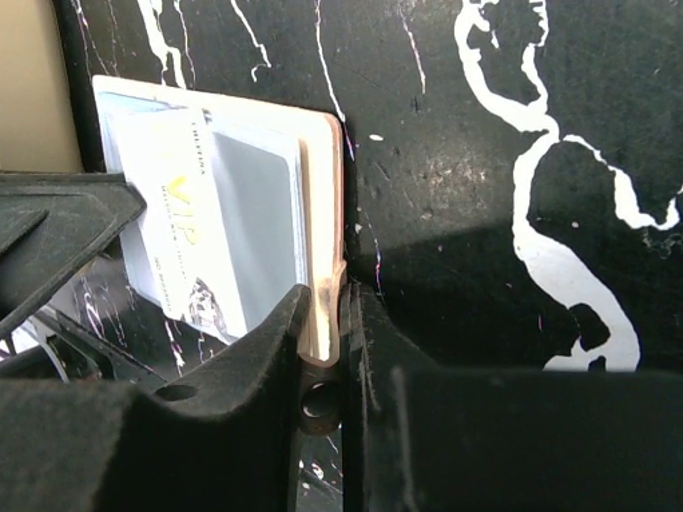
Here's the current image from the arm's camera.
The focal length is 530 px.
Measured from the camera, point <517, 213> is 11cm away.
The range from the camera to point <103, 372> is 40cm.
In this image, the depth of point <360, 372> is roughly 9cm.
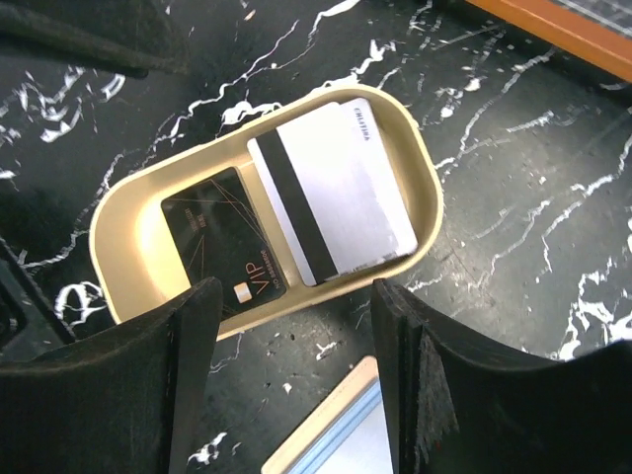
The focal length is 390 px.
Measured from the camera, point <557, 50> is 22cm away.
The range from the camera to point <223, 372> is 25cm.
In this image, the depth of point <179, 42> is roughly 17cm.
